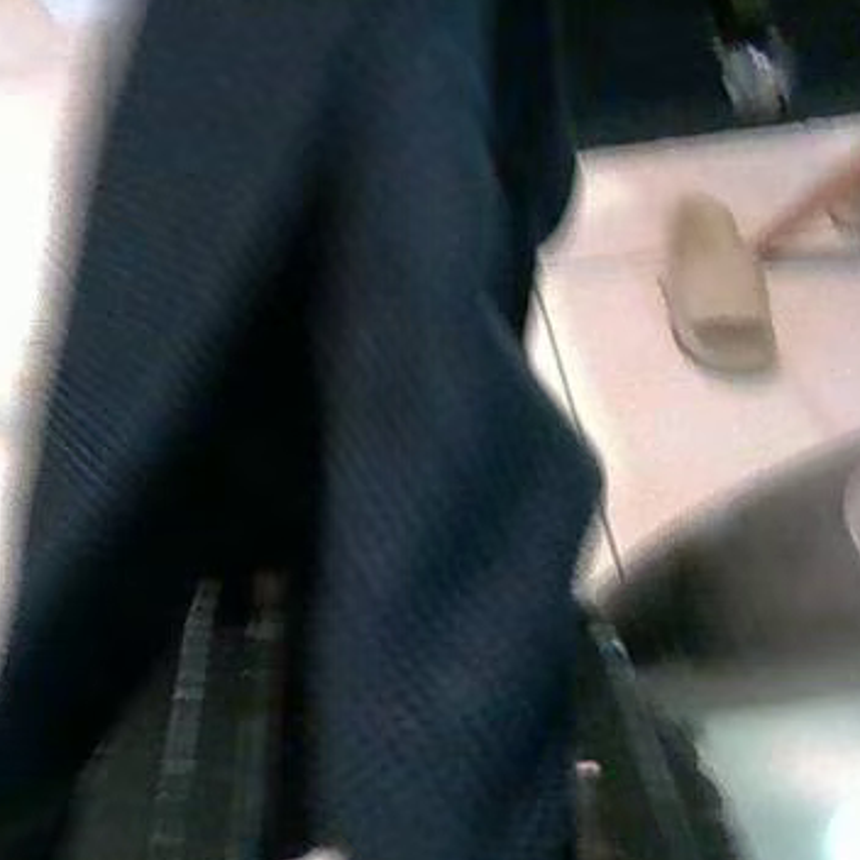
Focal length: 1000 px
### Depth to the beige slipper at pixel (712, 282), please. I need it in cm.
109

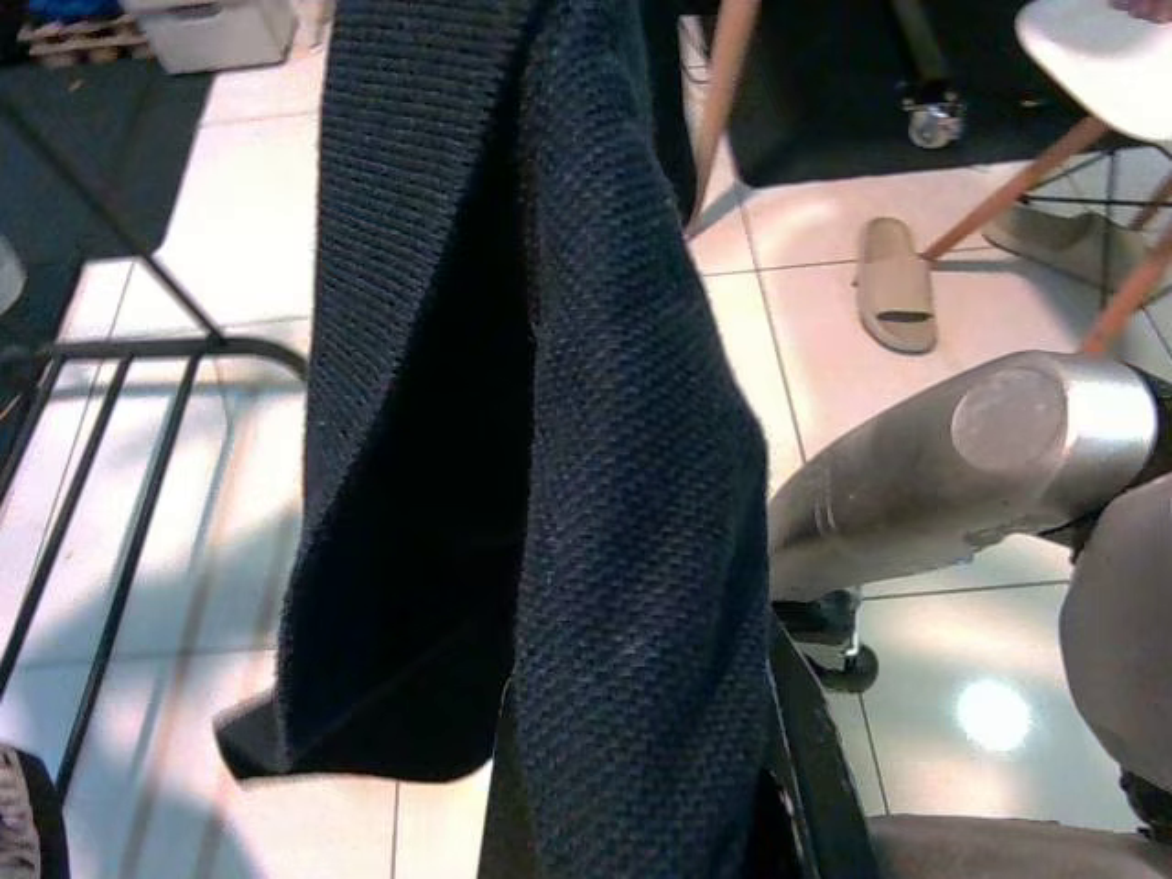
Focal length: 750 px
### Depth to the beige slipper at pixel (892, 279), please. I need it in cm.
110

